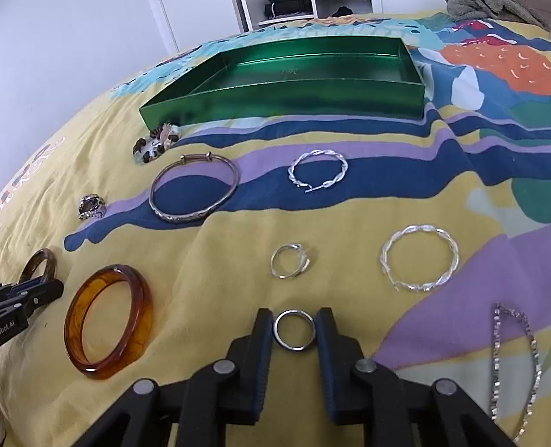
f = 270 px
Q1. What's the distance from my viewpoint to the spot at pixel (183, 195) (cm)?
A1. Approximately 18.6 cm.

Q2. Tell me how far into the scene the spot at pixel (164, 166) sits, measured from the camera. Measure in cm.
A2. The depth is 22.2 cm.

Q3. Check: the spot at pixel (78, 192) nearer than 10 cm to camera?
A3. No

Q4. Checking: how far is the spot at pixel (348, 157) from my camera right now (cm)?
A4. 17.2 cm.

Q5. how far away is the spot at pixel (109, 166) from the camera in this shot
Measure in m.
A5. Somewhere near 0.273 m.

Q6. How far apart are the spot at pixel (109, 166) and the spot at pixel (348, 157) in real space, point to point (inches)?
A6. It's about 10.6 in.

